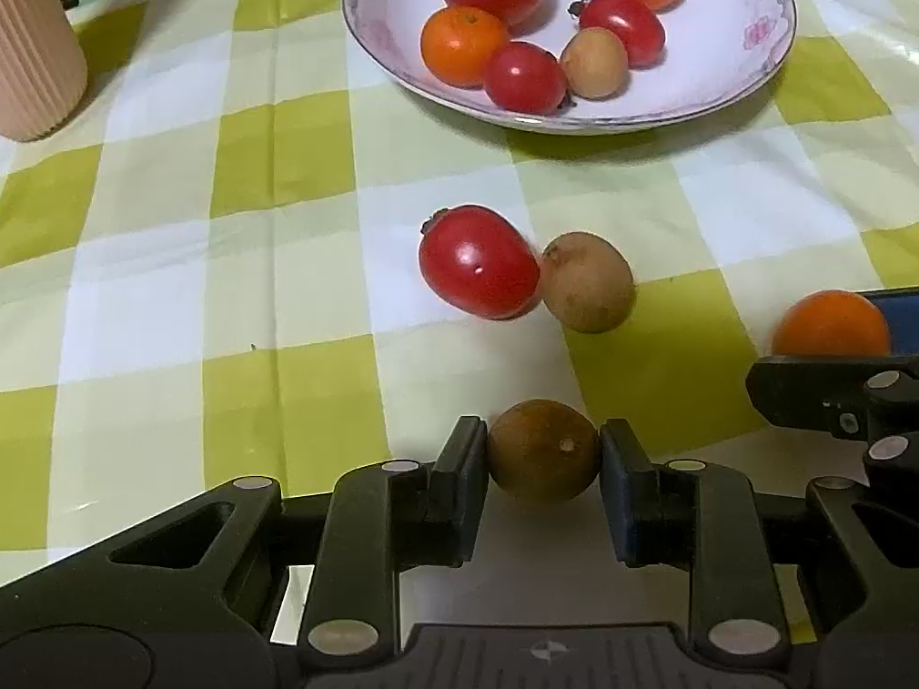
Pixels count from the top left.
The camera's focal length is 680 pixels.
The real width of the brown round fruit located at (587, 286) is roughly 1 inch.
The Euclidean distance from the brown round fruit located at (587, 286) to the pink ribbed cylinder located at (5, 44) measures 10 inches.
